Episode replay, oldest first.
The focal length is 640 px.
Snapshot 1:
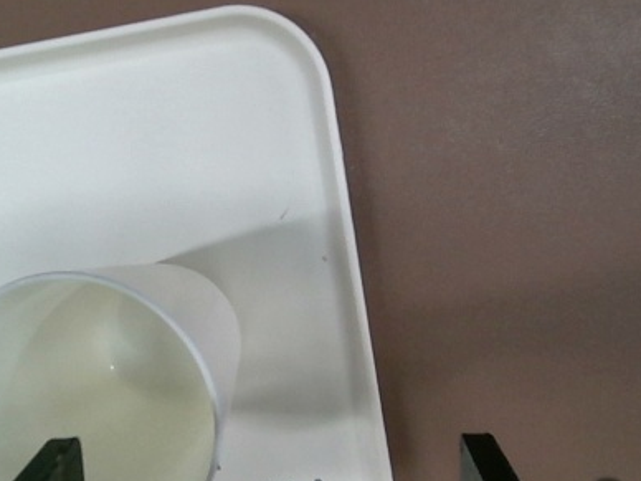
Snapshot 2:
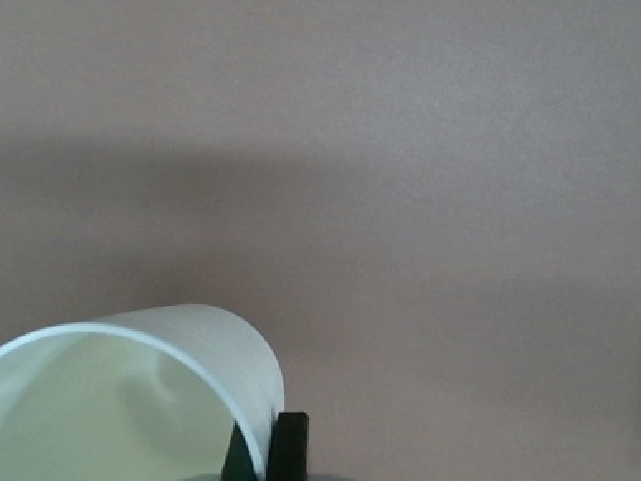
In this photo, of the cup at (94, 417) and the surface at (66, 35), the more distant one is the surface at (66, 35).
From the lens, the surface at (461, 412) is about 14.0 in away.
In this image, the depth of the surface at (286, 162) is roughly 13.3 in.
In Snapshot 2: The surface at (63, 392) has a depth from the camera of 7.6 in.
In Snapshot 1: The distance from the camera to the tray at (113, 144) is 9.3 in.
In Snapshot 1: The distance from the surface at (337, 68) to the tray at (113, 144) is 3.5 in.
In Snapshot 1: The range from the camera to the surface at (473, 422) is 9.6 in.
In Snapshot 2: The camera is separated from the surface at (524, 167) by 13.2 in.
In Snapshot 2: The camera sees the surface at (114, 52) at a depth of 13.0 in.
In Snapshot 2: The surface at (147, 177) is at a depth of 13.4 in.
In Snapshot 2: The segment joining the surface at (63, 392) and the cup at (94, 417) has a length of 0.7 in.
